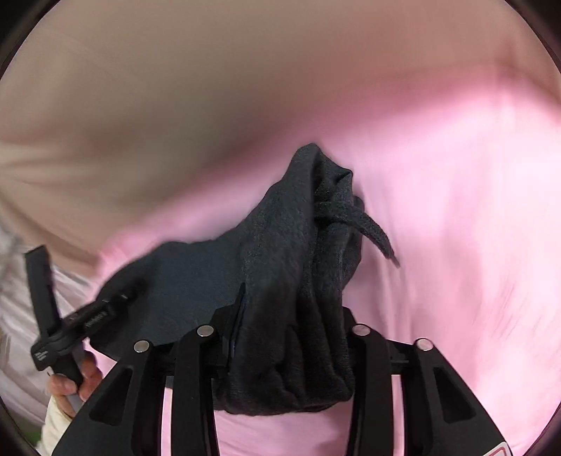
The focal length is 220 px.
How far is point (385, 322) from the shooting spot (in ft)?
0.524

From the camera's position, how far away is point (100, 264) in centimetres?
55.8

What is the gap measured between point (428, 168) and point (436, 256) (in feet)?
0.280

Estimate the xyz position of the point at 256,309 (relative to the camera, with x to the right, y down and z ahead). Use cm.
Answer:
(-0.9, 2.8, 7.4)

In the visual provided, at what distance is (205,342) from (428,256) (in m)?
0.184

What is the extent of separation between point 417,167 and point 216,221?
0.249m

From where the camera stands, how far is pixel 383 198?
0.618ft

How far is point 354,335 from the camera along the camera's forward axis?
74 millimetres

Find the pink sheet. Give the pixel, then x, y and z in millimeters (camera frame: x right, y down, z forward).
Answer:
(455, 210), at (162, -21, 150)

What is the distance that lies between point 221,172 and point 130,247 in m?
0.342

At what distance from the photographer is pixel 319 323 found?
0.256 feet

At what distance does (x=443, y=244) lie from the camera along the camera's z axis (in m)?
0.153

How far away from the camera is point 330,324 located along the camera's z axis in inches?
3.09

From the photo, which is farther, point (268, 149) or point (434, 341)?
point (268, 149)

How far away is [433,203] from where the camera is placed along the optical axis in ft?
0.535

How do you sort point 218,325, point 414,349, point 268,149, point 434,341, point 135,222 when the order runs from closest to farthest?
point 414,349 < point 218,325 < point 434,341 < point 268,149 < point 135,222

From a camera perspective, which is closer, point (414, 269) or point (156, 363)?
point (156, 363)

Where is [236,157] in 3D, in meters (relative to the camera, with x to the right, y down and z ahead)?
(-0.062, -0.104, 0.284)
